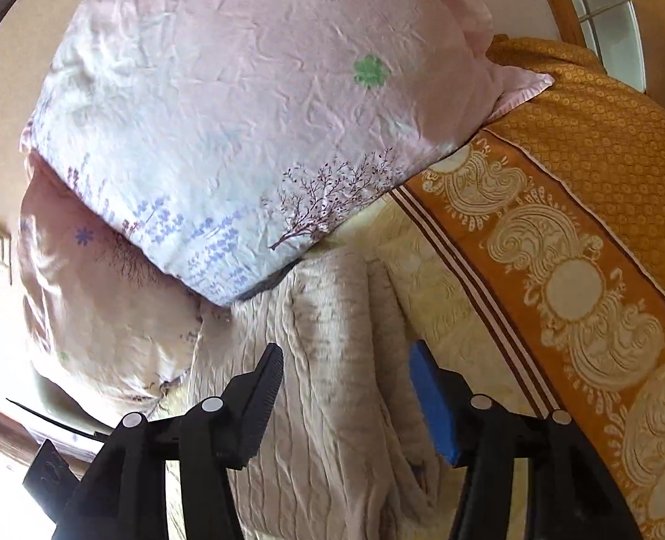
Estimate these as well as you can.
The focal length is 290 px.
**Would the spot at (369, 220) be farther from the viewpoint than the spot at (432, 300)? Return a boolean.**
True

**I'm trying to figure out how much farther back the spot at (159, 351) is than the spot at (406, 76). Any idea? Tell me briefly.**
17.5cm.

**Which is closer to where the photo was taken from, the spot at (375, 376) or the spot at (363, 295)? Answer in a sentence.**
The spot at (375, 376) is the nearer one.

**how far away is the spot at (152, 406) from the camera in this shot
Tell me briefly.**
Looks like 36.6cm.

